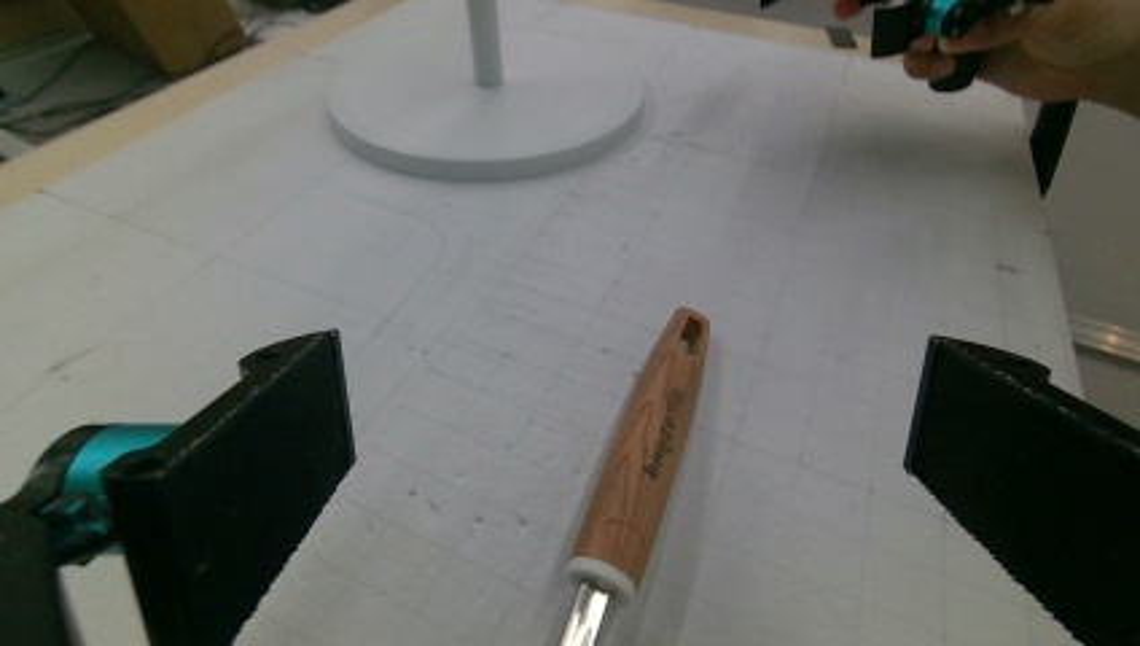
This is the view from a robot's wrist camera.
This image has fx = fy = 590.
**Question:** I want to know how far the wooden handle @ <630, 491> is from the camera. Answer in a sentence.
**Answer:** The depth of the wooden handle @ <630, 491> is 17.4 centimeters.

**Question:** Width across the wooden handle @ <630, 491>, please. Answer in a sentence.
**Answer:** Side to side, the width of the wooden handle @ <630, 491> is about 2.3 centimeters.

